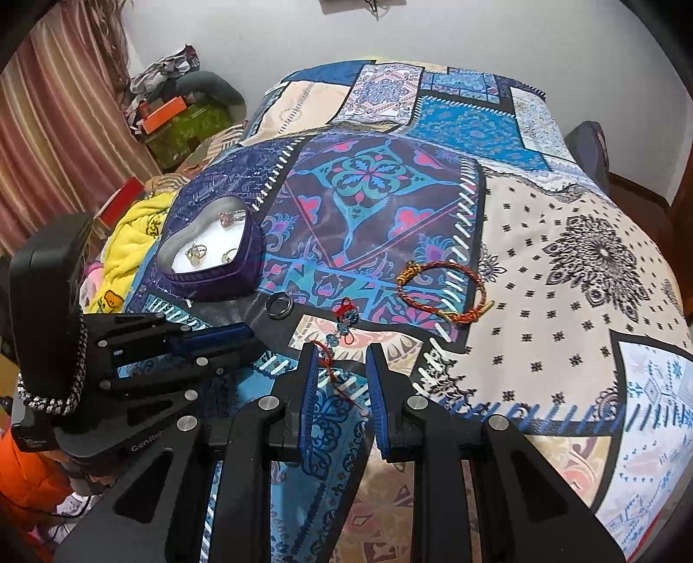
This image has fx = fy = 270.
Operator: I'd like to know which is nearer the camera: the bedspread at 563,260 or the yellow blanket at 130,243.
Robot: bedspread
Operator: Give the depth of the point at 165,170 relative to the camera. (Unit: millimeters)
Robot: 1438
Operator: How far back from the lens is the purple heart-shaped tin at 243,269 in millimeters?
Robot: 189
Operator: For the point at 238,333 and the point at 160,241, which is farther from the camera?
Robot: point at 160,241
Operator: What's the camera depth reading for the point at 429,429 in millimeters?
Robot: 65
